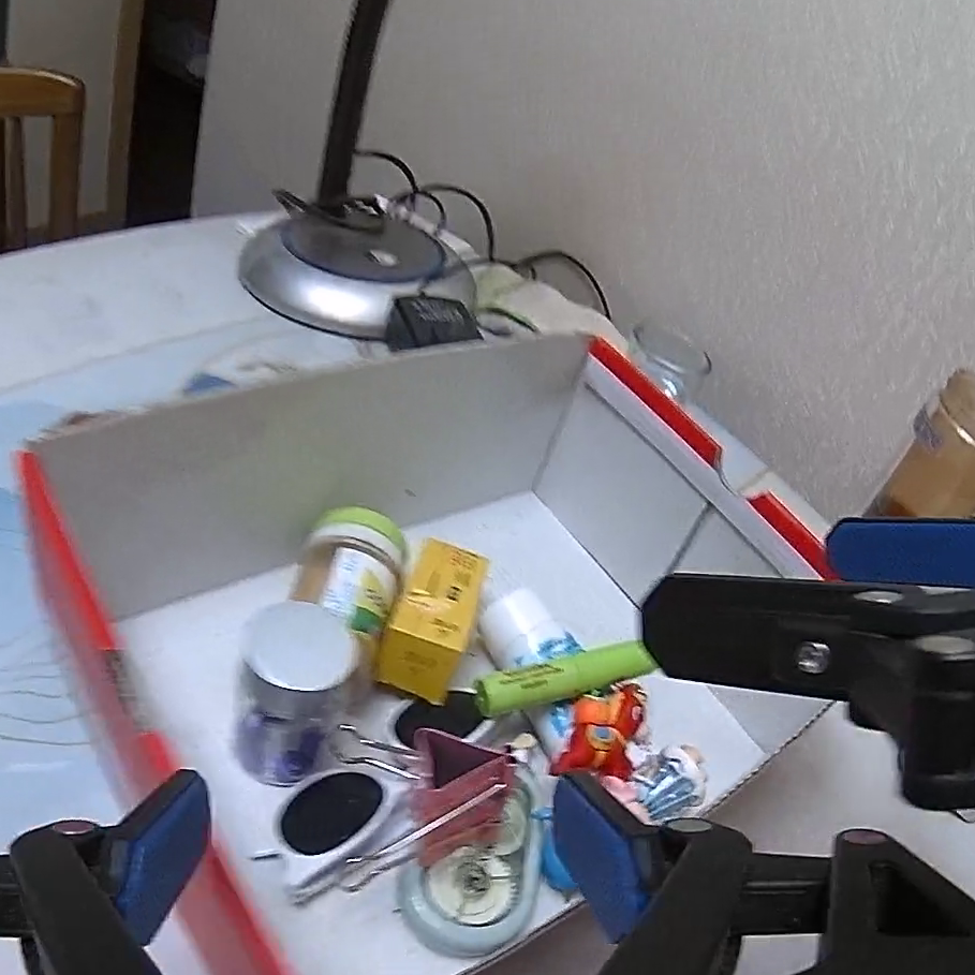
Which side of the green tube is the yellow carton at 429,631 on in the image, left or right?
Left.
In the robot's view, is the yellow carton at 429,631 narrower than 1.7 centimeters? Reply YES or NO.
NO.
